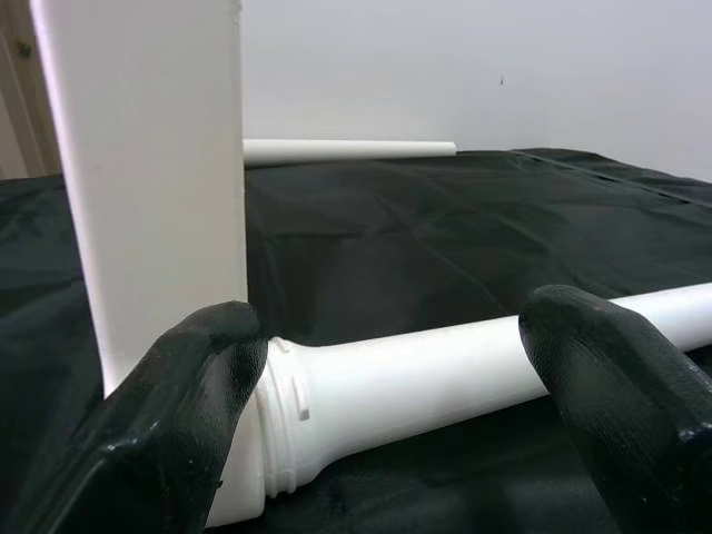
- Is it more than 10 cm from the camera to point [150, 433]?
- no
